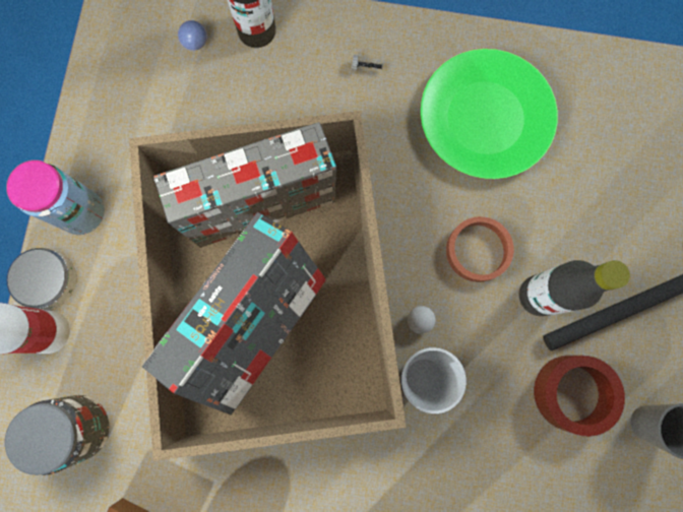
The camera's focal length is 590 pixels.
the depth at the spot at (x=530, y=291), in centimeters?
79.7 centimeters
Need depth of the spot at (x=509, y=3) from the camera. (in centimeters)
190.7 centimeters
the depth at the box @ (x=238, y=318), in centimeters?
65.2 centimeters
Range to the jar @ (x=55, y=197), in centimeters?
71.5 centimeters
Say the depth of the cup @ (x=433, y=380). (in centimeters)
82.0 centimeters
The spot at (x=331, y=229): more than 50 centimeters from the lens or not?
Yes
